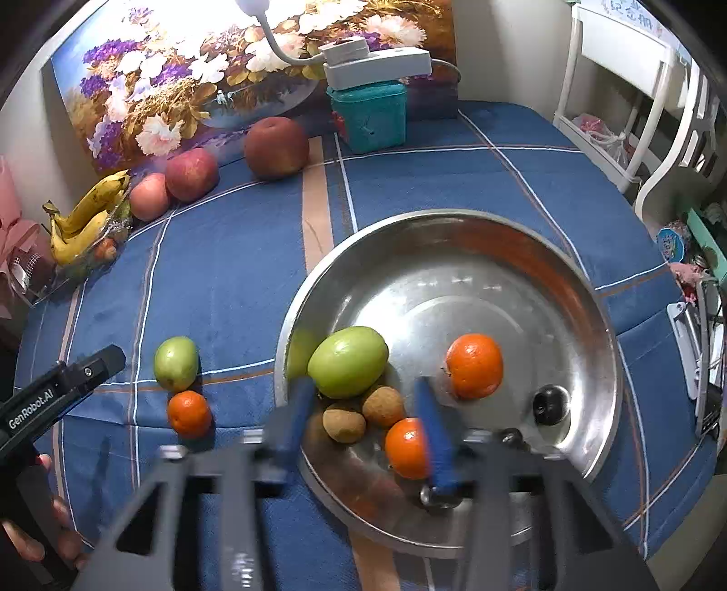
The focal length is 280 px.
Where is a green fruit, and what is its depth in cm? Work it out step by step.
Location: (348, 361)
Endpoints: (329, 335), (368, 388)
Apparent span = √((368 − 329)² + (388 − 335)²) = 66 px
Physical span ≈ 3.8 cm
Distance from the camera = focal length × physical span / apparent span = 280 × 3.8 / 66 = 16.1 cm
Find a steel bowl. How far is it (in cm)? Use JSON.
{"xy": [454, 218], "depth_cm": 19.6}
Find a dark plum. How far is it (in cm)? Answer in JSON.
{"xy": [550, 404], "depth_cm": 13.9}
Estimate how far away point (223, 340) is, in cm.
20.6
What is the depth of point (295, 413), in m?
0.090
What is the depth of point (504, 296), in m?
0.195
